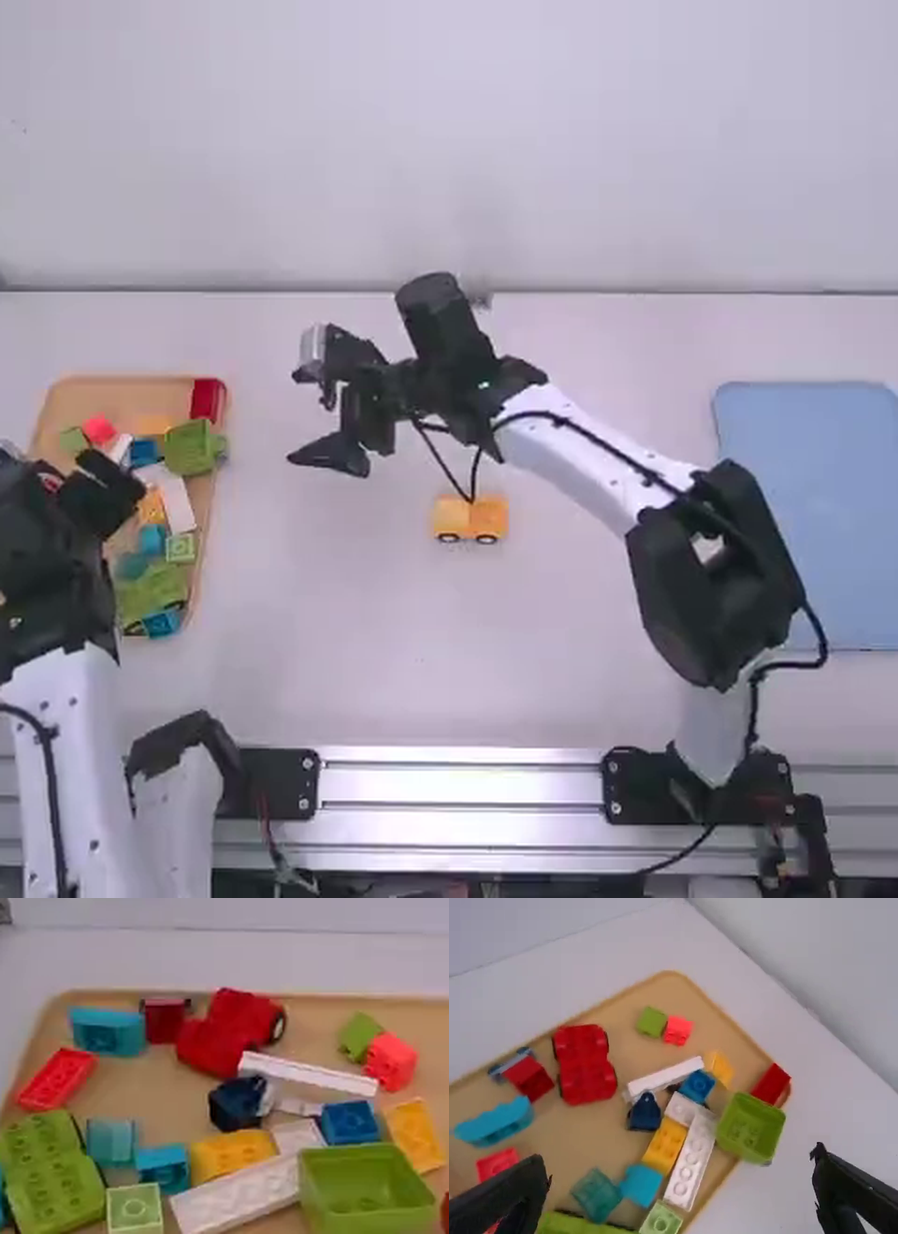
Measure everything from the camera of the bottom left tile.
**Question:** i need the depth for pixel column 111, row 1138
1. 192.2 centimeters 2. 407.3 centimeters 3. 90.7 centimeters 4. 42.8 centimeters
**Answer:** 4. 42.8 centimeters

**Question:** Quick one: depth of pixel column 54, row 1218?
1. 9.0 centimeters 2. 37.5 centimeters 3. 4.4 centimeters 4. 18.4 centimeters
**Answer:** 2. 37.5 centimeters

**Question:** What's the distance from my viewpoint to pixel column 320, row 1228?
1. 21.9 centimeters 2. 34.2 centimeters
**Answer:** 2. 34.2 centimeters

